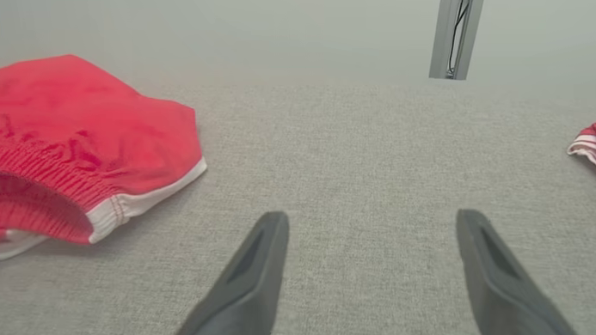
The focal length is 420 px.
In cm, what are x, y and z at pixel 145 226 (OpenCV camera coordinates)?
(-8.2, 3.3, 24.9)

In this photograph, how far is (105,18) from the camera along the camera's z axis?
83.3 cm

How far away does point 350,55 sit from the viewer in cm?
76.9

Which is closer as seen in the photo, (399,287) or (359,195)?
(399,287)

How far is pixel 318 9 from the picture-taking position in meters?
0.740

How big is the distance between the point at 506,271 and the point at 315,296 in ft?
0.450

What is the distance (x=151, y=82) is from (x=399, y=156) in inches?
10.19

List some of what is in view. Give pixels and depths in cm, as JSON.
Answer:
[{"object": "elastic waistband", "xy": [47, 171], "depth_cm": 21.9}]

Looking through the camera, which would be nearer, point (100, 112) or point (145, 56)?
point (100, 112)

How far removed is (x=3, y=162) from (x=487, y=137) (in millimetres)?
297

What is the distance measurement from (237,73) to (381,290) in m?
0.314

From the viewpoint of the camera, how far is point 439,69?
0.750 meters

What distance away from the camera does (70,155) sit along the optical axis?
0.752 ft

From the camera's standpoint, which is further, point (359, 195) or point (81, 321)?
point (359, 195)

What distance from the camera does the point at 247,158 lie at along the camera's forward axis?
0.301 meters

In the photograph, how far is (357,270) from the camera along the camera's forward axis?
0.213 meters

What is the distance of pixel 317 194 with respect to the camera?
0.263 m

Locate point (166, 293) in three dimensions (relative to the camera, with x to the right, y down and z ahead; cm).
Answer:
(-6.1, 6.0, 21.1)
